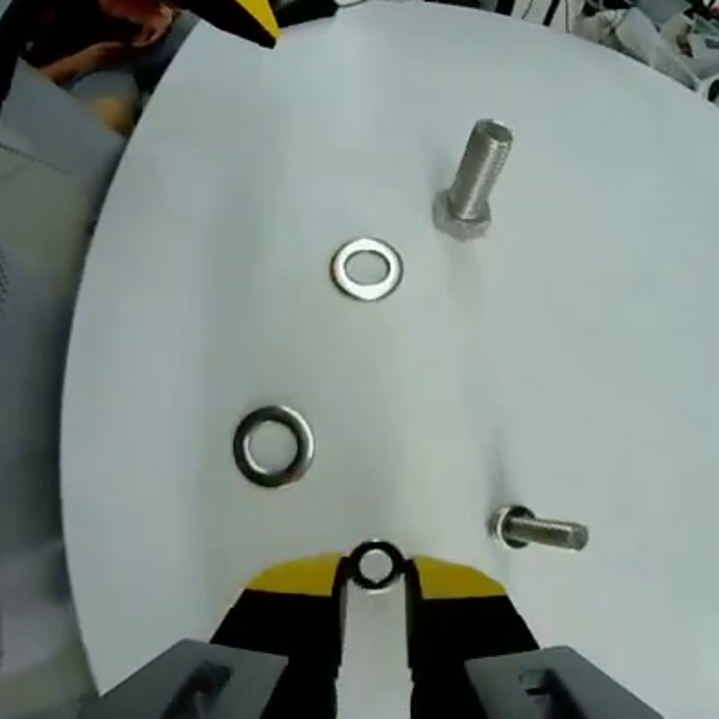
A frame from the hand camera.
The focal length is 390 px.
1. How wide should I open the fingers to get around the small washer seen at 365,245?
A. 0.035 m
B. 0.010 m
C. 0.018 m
A
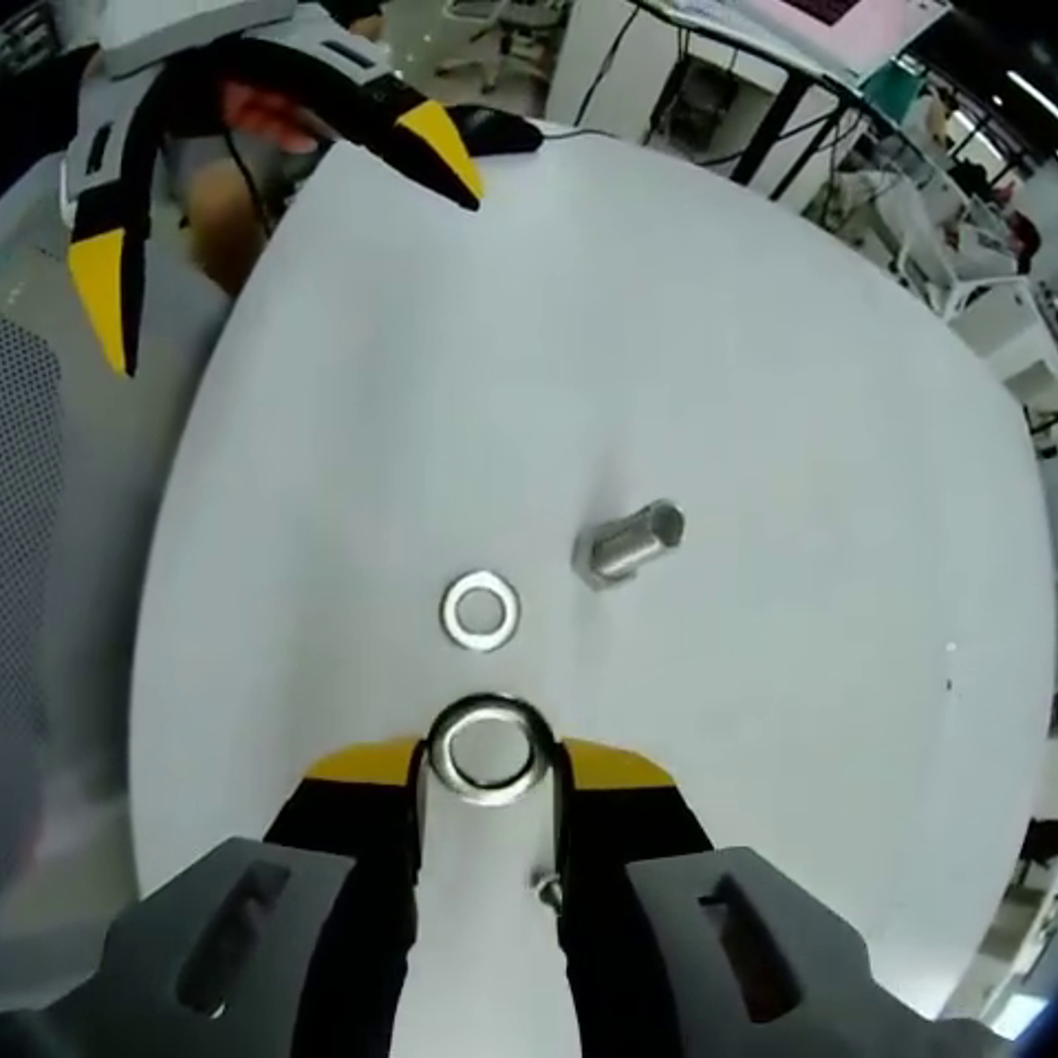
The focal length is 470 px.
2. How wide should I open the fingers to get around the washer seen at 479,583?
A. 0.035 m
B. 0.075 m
A
